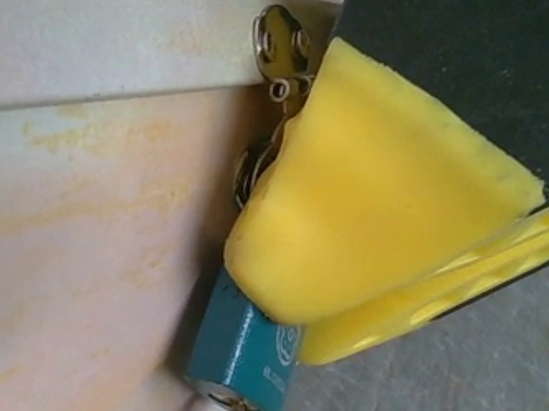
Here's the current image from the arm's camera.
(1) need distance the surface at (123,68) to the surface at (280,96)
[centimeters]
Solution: 3.7
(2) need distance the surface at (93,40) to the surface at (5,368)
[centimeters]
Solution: 3.4
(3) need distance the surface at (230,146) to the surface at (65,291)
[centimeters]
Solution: 3.8
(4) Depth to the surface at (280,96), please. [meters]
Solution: 0.101
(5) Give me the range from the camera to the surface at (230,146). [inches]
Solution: 3.8
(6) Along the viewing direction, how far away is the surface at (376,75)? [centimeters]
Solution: 9.2
